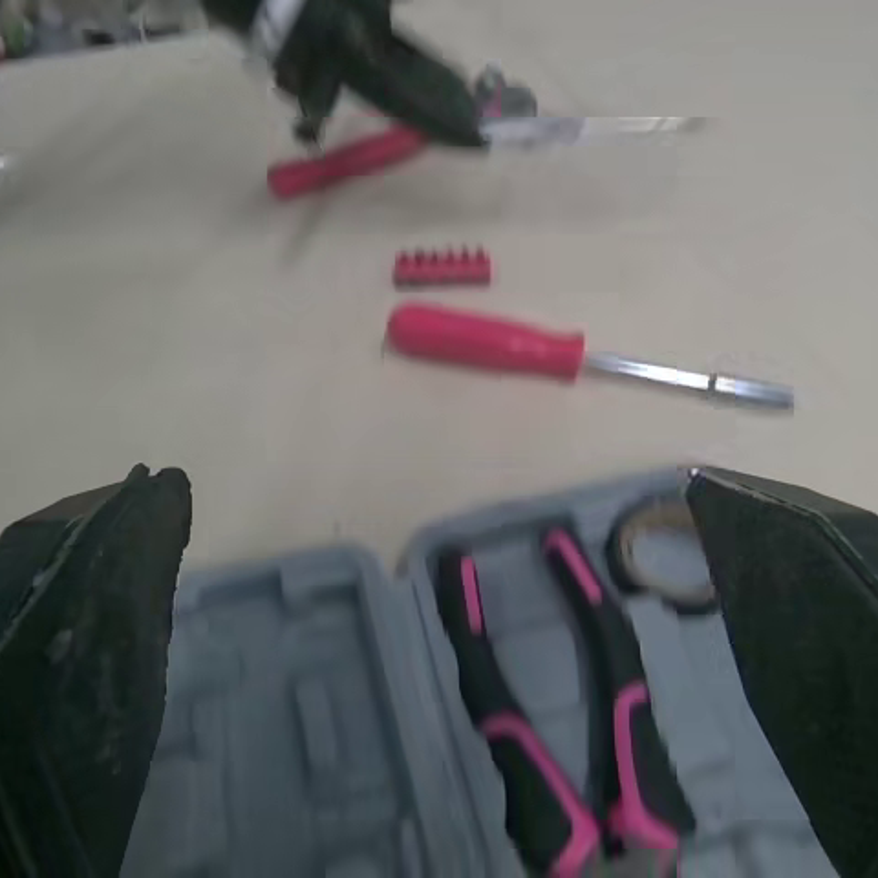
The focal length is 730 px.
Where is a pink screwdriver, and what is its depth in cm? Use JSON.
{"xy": [476, 339], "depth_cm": 31.1}
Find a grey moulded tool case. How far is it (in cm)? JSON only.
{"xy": [321, 750], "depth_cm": 20.9}
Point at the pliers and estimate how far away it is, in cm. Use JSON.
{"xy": [564, 833], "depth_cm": 18.8}
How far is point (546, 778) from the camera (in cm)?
19.7
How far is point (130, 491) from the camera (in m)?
0.08
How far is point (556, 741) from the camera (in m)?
0.21
